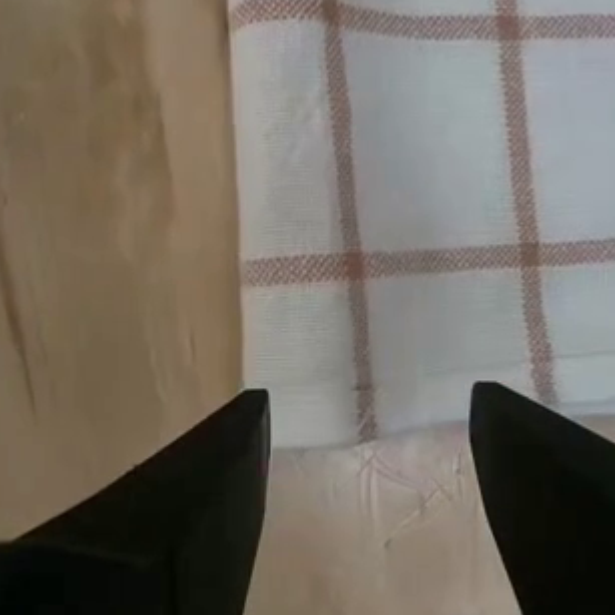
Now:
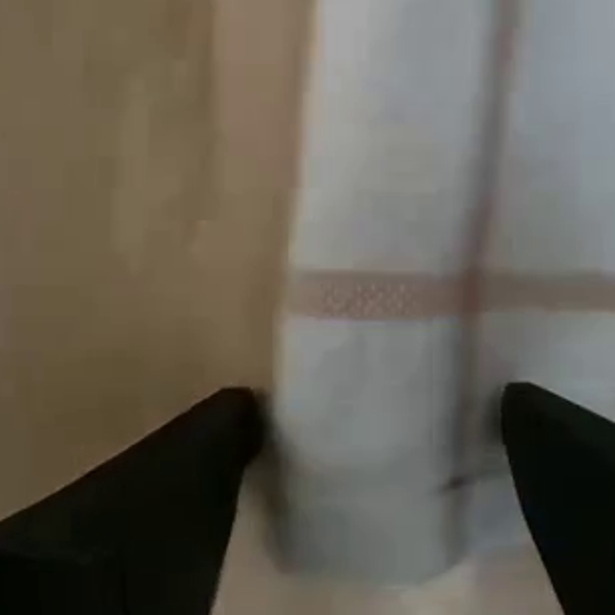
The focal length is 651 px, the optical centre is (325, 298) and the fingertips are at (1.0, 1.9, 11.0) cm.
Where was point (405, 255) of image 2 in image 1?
[306, 246]
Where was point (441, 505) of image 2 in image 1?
[352, 401]
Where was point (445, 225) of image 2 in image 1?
[329, 227]
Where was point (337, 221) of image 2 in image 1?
[263, 231]
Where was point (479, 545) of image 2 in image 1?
[380, 421]
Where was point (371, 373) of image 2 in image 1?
[296, 318]
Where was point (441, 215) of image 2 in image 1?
[325, 222]
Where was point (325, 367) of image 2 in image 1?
[268, 317]
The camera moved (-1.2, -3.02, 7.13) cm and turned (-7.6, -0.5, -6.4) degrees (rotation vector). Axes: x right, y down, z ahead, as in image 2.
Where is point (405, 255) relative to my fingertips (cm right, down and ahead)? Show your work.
In image 1: (306, 246)
Lens distortion: small
With the camera's turn undone = (306, 246) rotated by (7.6, 0.5, 6.4) degrees = (322, 156)
Parallax in y = 156 − 255 = -99 px
Pixels from centre = 156 − 298 = -142 px
Depth = (focal length × move down − pixels from centre × move ahead) ÷ parallax = (651 × (-3.02) − (-142) × 7.13) ÷ (-99) = (-1966.02 − (-1012.46)) ÷ (-99) = -953.56 ÷ (-99) = 9.6 cm
Right of the camera = (x − centre x) × depth ÷ focal length = (405 − 325) × 9.6 ÷ 651 = 1.2 cm
Down from the camera = (y − centre y) × depth ÷ focal length = (255 − 298) × 9.6 ÷ 651 = -0.6 cm
From the fingertips = (right, down, depth) − fingertips = (1.2, -0.6, 9.6) − (1.0, 1.9, 11.0) = (0.2, -2.5, -1.4) cm
If I closed now, would that point be between the fingertips? no
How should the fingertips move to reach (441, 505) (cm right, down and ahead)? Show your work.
In image 1: (352, 401)
Lens distortion: small
With the camera's turn undone = (352, 401) rotated by (7.6, 0.5, 6.4) degrees = (351, 317)
Parallax in y = 317 − 505 = -188 px
Pixels from centre = 317 − 298 = 19 px
Depth = (focal length × move down − pixels from centre × move ahead) ÷ parallax = (651 × (-3.02) − 19 × 7.13) ÷ (-188) = (-1966.02 − 135.47) ÷ (-188) = -2101.49 ÷ (-188) = 11.2 cm
Right of the camera = (x − centre x) × depth ÷ focal length = (441 − 325) × 11.2 ÷ 651 = 2.0 cm
Down from the camera = (y − centre y) × depth ÷ focal length = (505 − 298) × 11.2 ÷ 651 = 3.6 cm
From the fingertips = (right, down, depth) − fingertips = (2.0, 3.6, 11.2) − (1.0, 1.9, 11.0) = (1.0, 1.7, 0.2) cm
If I closed now, would that point be between the fingertips? maybe
